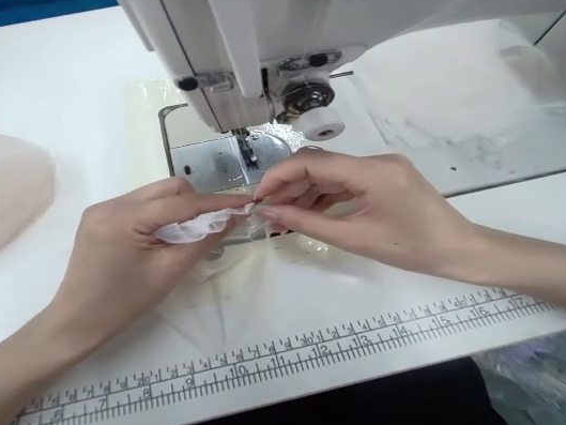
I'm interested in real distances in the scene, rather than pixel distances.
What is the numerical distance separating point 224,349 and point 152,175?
174mm

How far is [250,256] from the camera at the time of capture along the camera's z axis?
9.64 inches

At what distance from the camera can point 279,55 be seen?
12.5cm

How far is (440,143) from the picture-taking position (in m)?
0.28

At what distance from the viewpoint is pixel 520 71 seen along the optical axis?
0.29m

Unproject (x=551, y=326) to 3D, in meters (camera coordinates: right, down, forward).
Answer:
(0.160, 0.088, 0.228)

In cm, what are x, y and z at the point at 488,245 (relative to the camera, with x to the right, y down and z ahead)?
(10.2, 2.0, 18.0)

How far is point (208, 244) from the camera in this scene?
19.3 centimetres

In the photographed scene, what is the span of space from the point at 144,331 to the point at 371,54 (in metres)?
0.35

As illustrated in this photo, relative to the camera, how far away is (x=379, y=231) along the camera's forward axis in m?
0.17

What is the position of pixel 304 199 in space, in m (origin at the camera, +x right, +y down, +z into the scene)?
(0.013, -0.011, 0.213)

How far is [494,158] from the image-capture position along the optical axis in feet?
0.89

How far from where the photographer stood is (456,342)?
0.23 metres

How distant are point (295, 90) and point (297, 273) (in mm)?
158

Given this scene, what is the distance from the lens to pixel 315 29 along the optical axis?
11.4 centimetres
